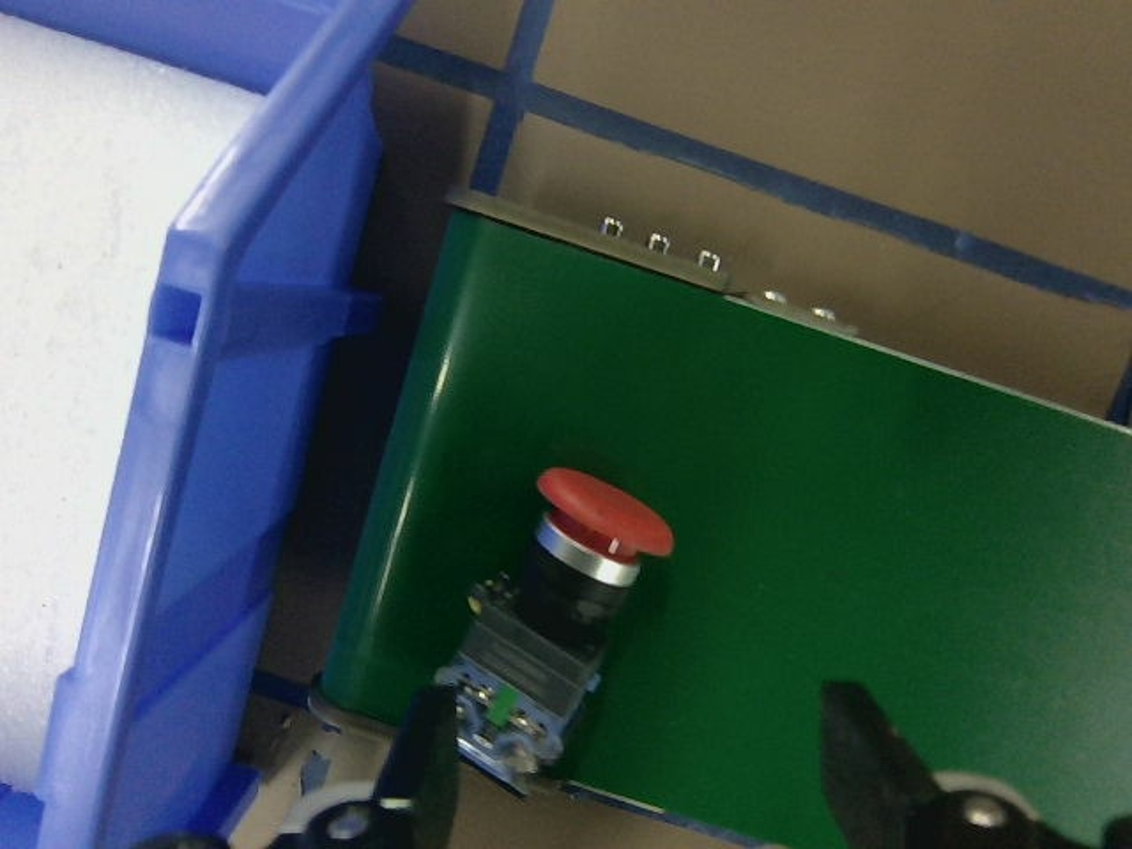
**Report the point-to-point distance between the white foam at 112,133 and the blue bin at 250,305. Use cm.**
12.1

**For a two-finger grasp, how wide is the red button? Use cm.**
1.9

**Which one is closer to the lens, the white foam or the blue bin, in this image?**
blue bin

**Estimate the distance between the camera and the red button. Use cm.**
23.0

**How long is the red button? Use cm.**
4.3

